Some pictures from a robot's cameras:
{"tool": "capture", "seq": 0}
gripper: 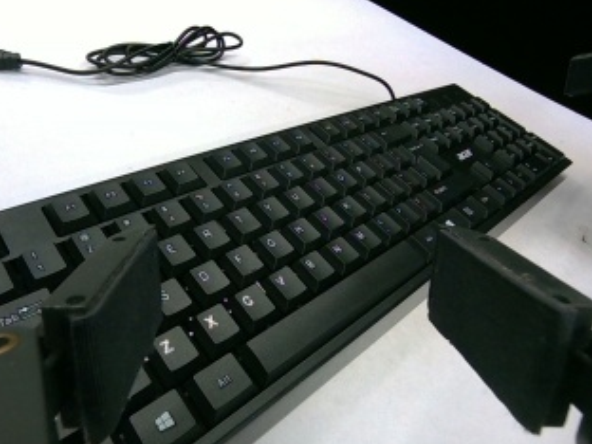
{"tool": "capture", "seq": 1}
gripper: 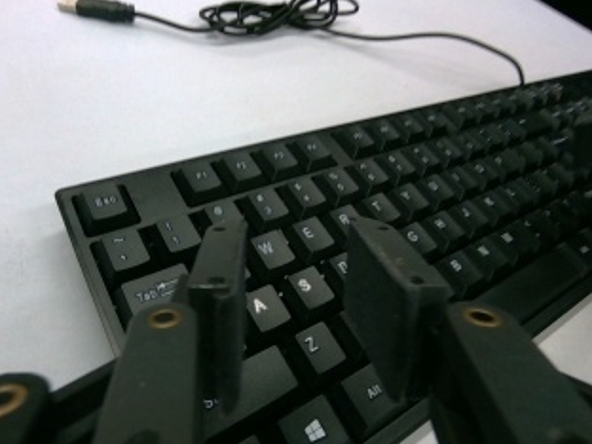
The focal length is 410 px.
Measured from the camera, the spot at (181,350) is 5.9 centimeters away.
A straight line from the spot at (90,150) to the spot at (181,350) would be 15.5 centimeters long.
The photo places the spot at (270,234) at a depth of 15.4 centimeters.
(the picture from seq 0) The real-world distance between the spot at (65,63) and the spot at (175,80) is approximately 7.9 centimeters.
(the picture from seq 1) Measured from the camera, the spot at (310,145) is 19.2 centimeters away.
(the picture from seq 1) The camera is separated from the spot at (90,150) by 18.3 centimeters.
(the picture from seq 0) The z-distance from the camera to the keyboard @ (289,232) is 20.4 centimeters.
